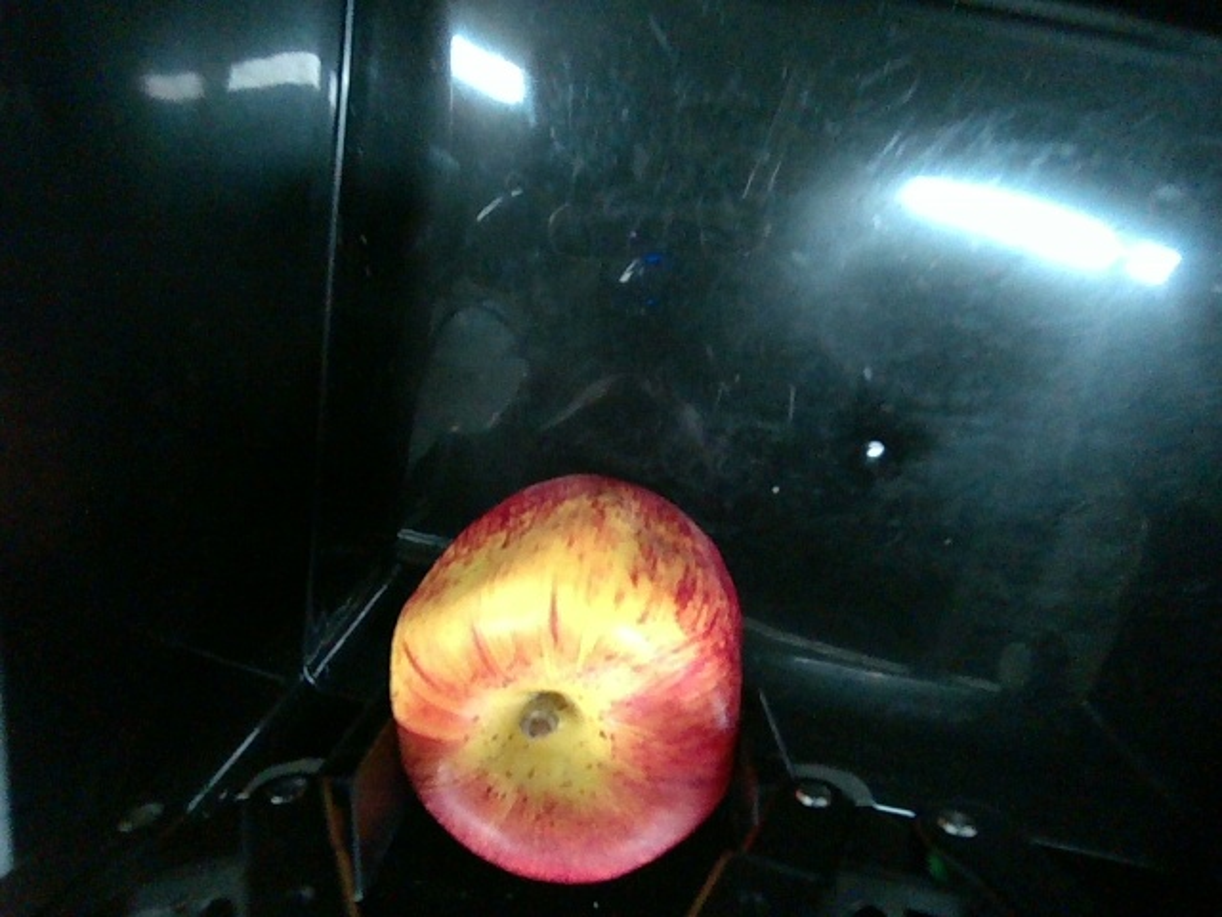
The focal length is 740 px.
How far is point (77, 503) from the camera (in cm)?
12.5
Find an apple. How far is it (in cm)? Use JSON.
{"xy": [566, 679], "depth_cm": 12.2}
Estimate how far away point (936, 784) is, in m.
0.22
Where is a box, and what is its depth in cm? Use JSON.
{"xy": [363, 383], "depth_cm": 20.2}
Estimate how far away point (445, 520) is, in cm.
21.2
